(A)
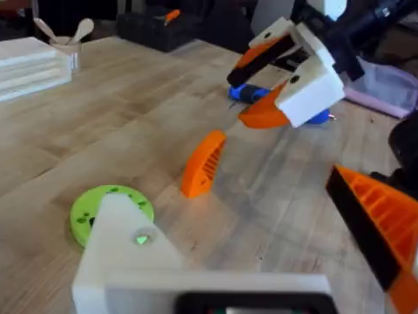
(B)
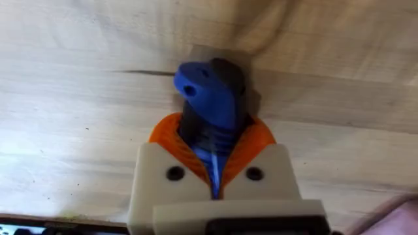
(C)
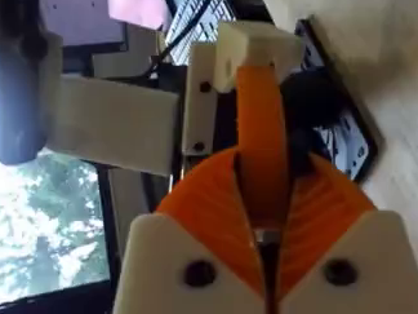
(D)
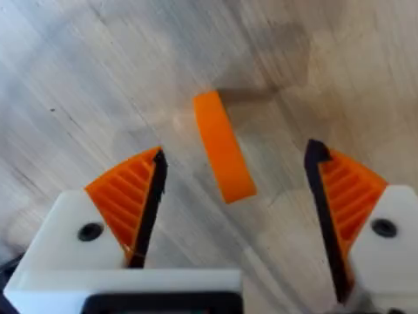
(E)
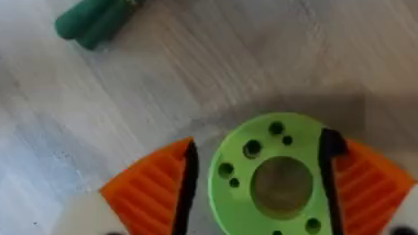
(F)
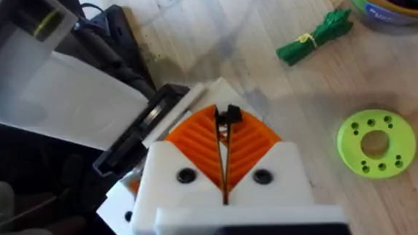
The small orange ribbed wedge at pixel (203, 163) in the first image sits 39.8 cm from the camera.
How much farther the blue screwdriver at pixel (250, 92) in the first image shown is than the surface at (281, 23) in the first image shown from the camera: 29.1 cm.
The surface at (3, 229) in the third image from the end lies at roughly 28.6 cm from the camera.
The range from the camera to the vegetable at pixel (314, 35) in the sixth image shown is 35.3 cm.
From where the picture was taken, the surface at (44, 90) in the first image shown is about 57.5 cm away.
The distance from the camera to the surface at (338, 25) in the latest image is 34.1 cm.
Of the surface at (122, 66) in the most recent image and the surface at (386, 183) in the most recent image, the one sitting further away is the surface at (386, 183) in the most recent image.
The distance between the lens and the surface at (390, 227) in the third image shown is 14.7 cm.
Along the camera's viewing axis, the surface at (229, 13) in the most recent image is 40.8 cm out.
